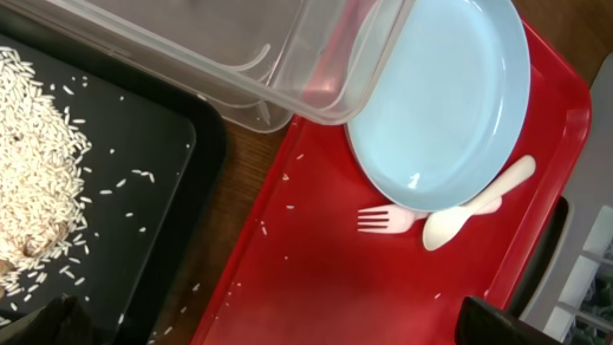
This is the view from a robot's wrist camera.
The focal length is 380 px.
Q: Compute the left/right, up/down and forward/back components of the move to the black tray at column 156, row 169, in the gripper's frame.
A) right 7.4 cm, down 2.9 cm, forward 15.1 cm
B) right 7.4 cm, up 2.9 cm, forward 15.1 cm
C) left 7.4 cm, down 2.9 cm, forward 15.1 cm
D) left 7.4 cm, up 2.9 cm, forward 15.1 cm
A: C
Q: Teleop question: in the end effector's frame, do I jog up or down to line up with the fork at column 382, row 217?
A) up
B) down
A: B
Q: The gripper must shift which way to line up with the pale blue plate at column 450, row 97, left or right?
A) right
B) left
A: A
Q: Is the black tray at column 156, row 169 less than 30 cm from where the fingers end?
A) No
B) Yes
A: B
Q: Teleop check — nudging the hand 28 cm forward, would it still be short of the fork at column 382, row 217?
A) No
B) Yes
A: A
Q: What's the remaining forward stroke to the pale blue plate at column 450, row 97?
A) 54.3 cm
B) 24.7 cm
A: B
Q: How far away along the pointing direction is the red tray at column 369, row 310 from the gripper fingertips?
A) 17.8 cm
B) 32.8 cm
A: A
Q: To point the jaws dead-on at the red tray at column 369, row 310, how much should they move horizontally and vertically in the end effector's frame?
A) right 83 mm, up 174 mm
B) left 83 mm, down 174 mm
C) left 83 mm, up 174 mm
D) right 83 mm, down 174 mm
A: D
